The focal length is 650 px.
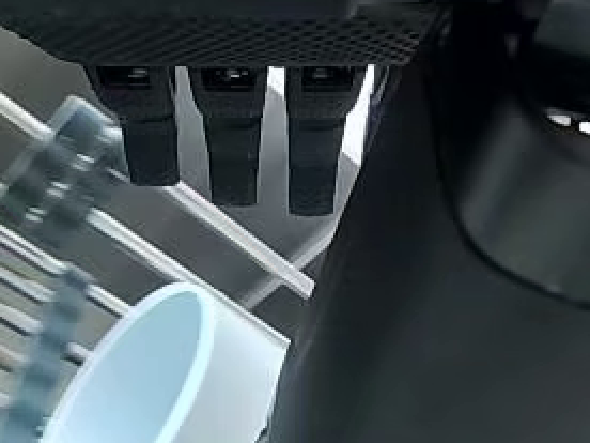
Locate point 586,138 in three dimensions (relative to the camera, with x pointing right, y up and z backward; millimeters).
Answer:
(23, 7, -53)

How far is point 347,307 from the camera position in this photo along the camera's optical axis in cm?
7.4

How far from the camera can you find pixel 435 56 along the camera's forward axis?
65mm

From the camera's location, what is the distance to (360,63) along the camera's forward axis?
8.7 centimetres

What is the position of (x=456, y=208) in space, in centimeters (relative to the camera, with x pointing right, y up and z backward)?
(1.5, 0.1, -6.0)

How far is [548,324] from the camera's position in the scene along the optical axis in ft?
0.199

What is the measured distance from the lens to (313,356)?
0.081 m

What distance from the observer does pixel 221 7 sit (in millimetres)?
60

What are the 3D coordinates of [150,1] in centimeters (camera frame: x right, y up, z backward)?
(-1.4, 2.1, -5.9)

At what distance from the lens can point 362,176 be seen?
0.075m

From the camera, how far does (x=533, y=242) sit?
0.186 feet

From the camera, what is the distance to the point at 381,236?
6.9 centimetres
